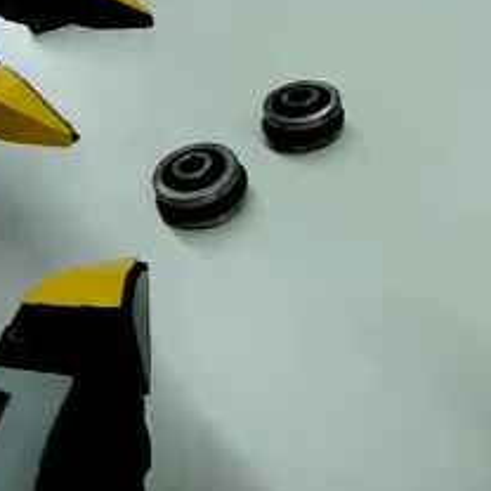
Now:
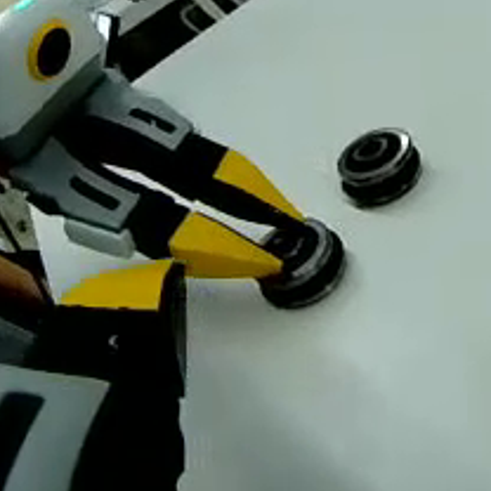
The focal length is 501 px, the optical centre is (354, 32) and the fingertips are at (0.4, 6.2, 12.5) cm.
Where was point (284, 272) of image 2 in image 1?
[186, 190]
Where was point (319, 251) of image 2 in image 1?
[224, 179]
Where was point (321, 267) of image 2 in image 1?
[221, 195]
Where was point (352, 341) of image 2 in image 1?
[238, 274]
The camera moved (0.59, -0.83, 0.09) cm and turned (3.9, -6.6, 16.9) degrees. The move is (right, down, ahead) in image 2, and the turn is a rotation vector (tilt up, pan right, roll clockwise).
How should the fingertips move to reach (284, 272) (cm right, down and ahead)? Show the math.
Same point in image 1: (186, 190)
Lens distortion: too large to triangulate
Depth by eye ≈ 19.8 cm
Right of the camera ≈ -3.0 cm
Down from the camera ≈ 10.4 cm
From the fingertips = (right, down, depth) - fingertips = (-3.0, 10.4, 19.8) - (0.4, 6.2, 12.5) = (-3.4, 4.2, 7.3) cm
Between the fingers? no
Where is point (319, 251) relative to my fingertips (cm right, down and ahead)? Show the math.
Same point in image 1: (224, 179)
Lens distortion: too large to triangulate
Depth by eye ≈ 20.4 cm
Right of the camera ≈ -1.5 cm
Down from the camera ≈ 9.6 cm
From the fingertips = (right, down, depth) - fingertips = (-1.5, 9.6, 20.4) - (0.4, 6.2, 12.5) = (-1.9, 3.4, 7.9) cm
Between the fingers? no
